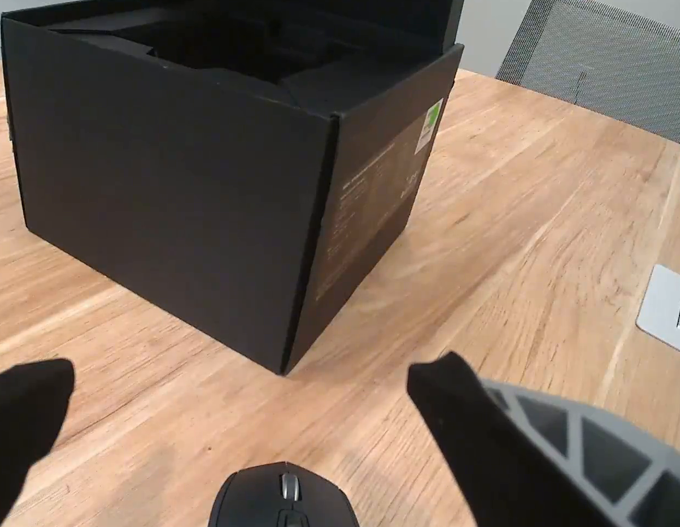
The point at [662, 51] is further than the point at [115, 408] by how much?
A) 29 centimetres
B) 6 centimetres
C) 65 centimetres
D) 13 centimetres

C) 65 centimetres

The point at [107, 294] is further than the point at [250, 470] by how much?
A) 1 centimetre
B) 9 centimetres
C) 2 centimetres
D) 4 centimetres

B) 9 centimetres

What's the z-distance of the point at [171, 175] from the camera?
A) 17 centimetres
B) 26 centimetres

B) 26 centimetres

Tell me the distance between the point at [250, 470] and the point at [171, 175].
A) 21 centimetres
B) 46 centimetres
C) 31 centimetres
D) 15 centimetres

D) 15 centimetres

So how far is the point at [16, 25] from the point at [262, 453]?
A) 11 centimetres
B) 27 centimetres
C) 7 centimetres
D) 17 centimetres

B) 27 centimetres

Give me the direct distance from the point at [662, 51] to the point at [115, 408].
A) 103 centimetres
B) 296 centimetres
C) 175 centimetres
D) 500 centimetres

A) 103 centimetres

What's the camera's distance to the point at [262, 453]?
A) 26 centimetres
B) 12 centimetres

A) 26 centimetres

